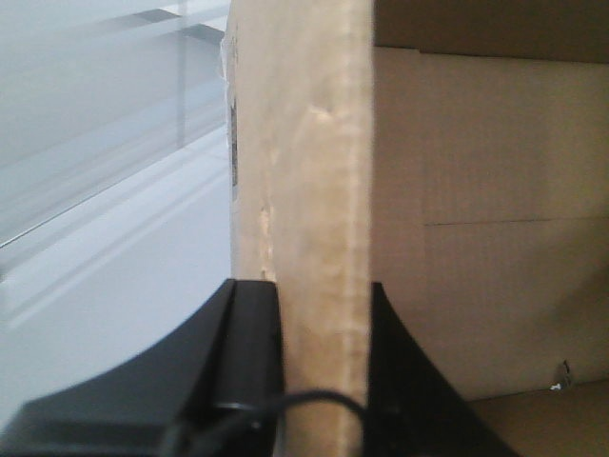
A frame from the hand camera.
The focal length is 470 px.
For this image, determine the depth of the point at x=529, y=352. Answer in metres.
0.355
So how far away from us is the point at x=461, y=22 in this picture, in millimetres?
315
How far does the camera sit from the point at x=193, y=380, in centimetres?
6.7
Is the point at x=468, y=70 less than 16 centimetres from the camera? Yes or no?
no
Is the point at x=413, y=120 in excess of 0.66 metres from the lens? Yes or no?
no
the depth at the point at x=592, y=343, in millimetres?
369
